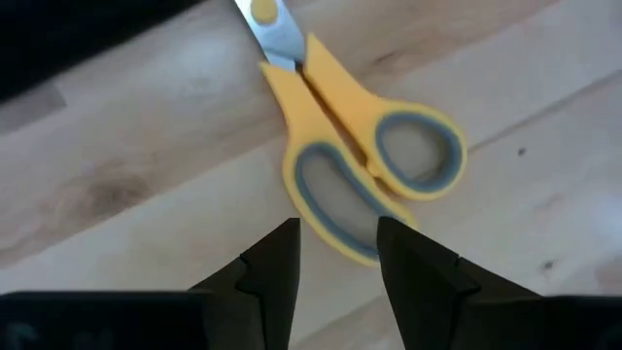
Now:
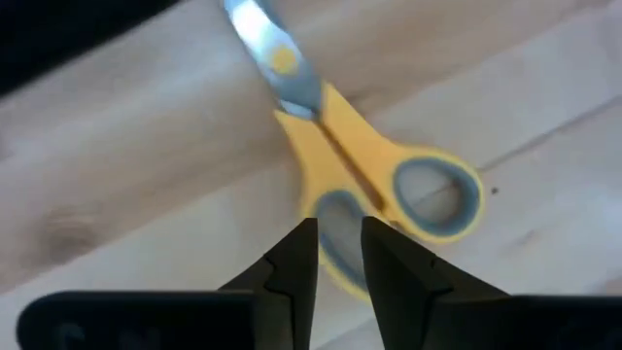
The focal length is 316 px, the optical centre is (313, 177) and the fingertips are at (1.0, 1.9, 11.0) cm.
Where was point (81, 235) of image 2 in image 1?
[131, 187]
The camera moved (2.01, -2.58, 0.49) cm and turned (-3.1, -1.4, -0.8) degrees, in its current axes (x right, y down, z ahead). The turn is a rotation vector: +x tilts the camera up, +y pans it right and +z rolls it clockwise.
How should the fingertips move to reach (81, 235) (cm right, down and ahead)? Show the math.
Same point in image 1: (131, 187)
Lens distortion: small
Without the rotation = (131, 187) rotated by (3.1, 1.4, 0.8) degrees = (141, 167)
Parallax in y = 167 − 235 = -68 px
Pixels from centre = 167 − 177 = -10 px
Depth = (focal length × move down − pixels from centre × move ahead) / parallax = (316 × (-2.58) − (-10) × 0.49) / (-68) = (-815.28 − (-4.9)) / (-68) = -810.38 / (-68) = 11.9 cm
Right of the camera ≈ -8.9 cm
Down from the camera ≈ 2.2 cm
Offset = (right, down, depth) − fingertips = (-8.9, 2.2, 11.9) − (1.0, 1.9, 11.0) = (-9.9, 0.3, 0.9) cm
Would the fingertips close on that exact spot? no
